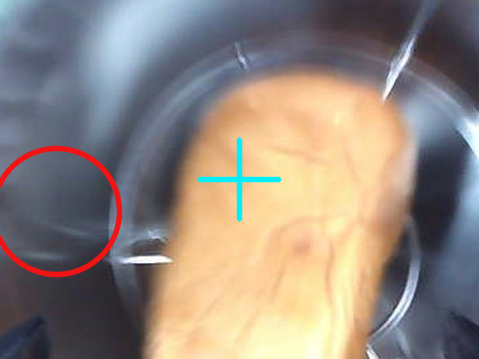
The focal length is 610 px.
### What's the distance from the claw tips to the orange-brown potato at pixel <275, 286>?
approx. 0.7 inches

